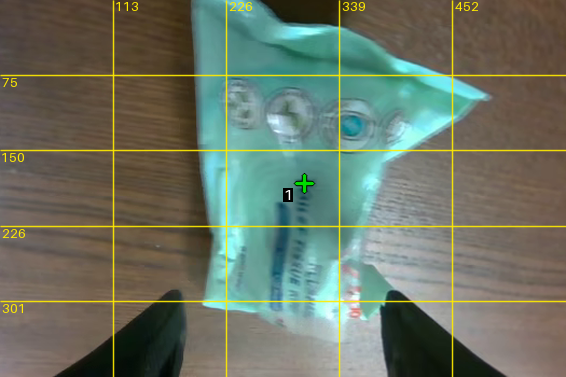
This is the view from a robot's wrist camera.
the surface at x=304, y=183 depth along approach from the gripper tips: 1.7cm.
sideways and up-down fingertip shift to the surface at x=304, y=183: 0.7cm to the right and 3.0cm up.
